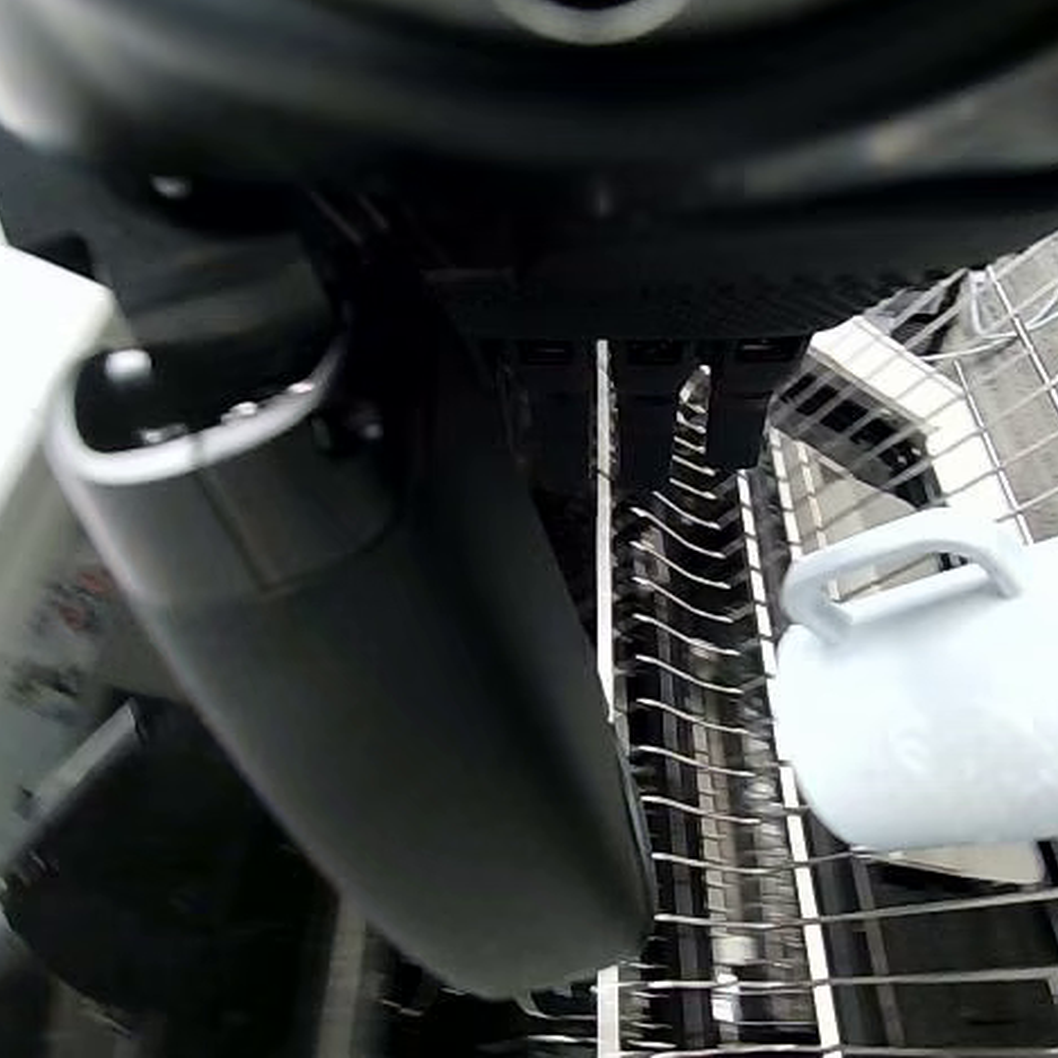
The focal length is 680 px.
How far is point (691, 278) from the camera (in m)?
0.063
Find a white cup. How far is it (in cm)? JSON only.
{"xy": [1029, 698], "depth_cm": 16.7}
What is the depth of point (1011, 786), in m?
0.172
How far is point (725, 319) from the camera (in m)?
0.073
